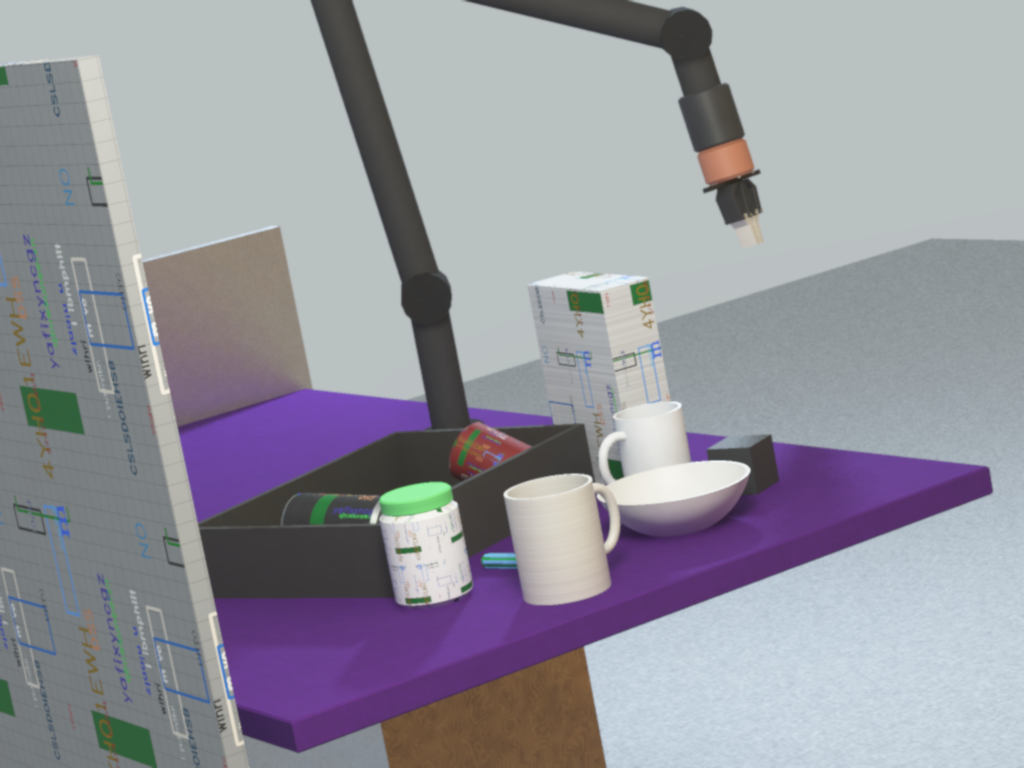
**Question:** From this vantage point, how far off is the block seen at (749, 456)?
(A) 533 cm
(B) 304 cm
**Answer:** B

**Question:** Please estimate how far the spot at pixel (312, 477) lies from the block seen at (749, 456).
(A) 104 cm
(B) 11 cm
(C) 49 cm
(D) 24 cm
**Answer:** C

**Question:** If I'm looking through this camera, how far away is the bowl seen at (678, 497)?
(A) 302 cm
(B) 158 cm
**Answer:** A

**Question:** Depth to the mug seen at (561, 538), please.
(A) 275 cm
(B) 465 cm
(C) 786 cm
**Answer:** A

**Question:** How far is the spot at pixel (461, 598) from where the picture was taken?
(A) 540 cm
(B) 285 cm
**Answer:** B

